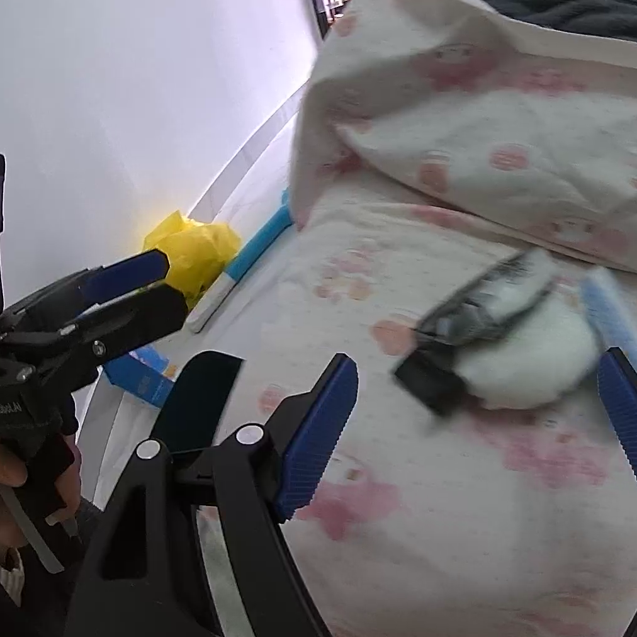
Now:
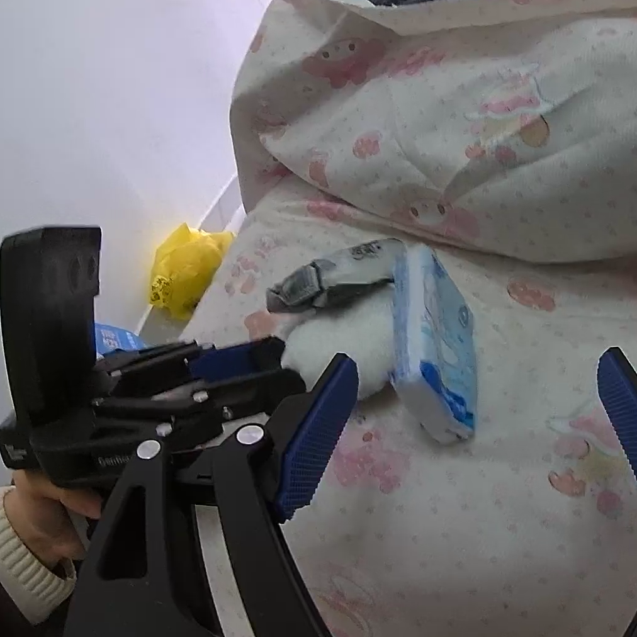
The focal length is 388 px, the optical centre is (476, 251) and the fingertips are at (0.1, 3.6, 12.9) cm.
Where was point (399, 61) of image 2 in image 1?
[522, 78]
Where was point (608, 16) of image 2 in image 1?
out of view
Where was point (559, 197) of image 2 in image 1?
out of view
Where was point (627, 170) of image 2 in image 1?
out of view
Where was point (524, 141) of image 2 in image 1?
out of view
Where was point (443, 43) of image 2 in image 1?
[578, 71]
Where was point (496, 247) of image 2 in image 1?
[636, 265]
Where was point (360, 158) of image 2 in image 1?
[502, 170]
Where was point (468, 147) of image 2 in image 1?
[634, 179]
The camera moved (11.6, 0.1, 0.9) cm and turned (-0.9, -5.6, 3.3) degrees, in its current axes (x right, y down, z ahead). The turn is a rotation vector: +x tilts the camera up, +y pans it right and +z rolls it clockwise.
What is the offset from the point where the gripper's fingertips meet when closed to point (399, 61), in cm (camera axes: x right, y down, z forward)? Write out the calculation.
In image 1: (522, 78)
Lens distortion: too large to triangulate
Estimated depth ≈ 26.4 cm
Right of the camera ≈ -5.8 cm
Down from the camera ≈ -14.3 cm
Offset = (right, down, depth) − fingertips = (-5.8, -14.3, 26.4) − (0.1, 3.6, 12.9) = (-5.9, -17.9, 13.5) cm
If I closed now, would that point be between the fingertips? no
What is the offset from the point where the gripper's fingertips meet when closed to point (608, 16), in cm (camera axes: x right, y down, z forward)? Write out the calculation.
In image 1: out of view, so can't triangulate
Estimated depth ≈ 15.7 cm
Right of the camera ≈ 6.5 cm
Down from the camera ≈ -11.6 cm
Offset = (right, down, depth) − fingertips = (6.5, -11.6, 15.7) − (0.1, 3.6, 12.9) = (6.4, -15.2, 2.8) cm
If I closed now, would that point be between the fingertips? no
